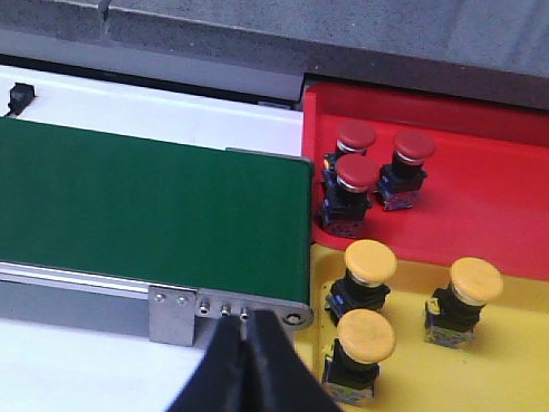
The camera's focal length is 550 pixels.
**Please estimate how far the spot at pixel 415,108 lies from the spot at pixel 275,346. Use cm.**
roughly 57.9 cm

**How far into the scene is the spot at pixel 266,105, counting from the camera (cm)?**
roughly 65.1 cm

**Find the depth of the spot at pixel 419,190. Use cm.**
roughly 53.4 cm

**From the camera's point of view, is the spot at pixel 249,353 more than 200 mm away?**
no

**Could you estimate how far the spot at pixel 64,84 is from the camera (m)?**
roughly 0.624 m

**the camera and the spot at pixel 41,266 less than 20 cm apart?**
no

